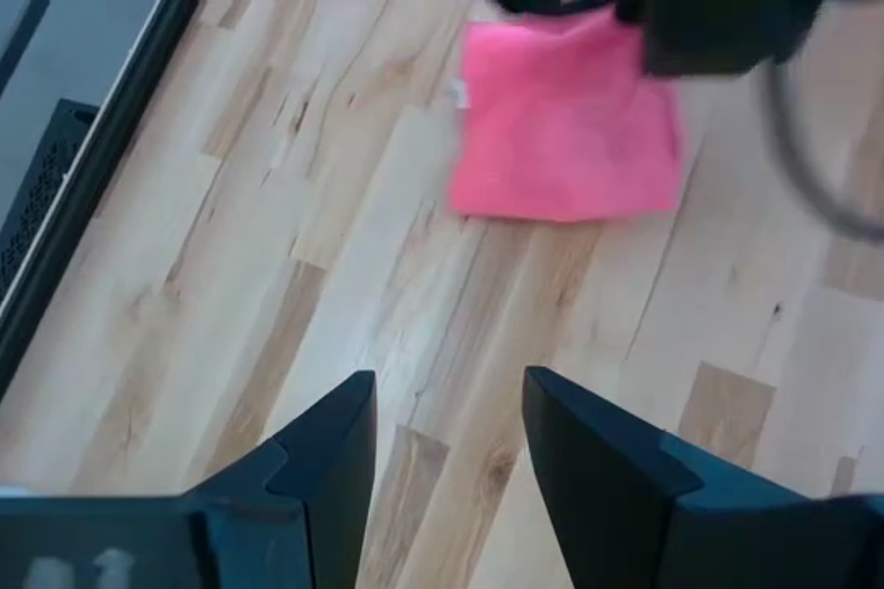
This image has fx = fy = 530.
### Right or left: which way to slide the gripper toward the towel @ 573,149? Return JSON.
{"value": "right"}

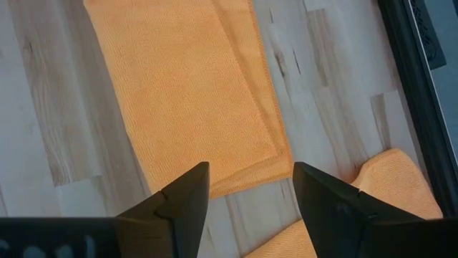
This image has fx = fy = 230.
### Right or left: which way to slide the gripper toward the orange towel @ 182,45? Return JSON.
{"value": "left"}

